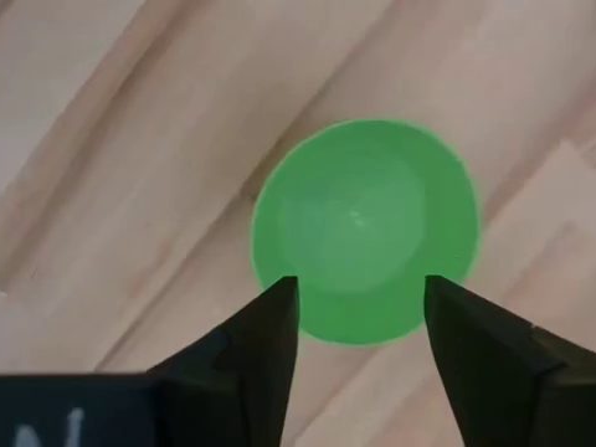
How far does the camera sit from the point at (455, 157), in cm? About 20.0 cm.
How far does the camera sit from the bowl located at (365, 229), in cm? About 23.9 cm.
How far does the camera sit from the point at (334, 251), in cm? About 23.7 cm.
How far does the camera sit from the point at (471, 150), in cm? About 24.2 cm.
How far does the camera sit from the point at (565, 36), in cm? About 23.2 cm.
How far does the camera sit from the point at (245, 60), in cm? About 21.6 cm.
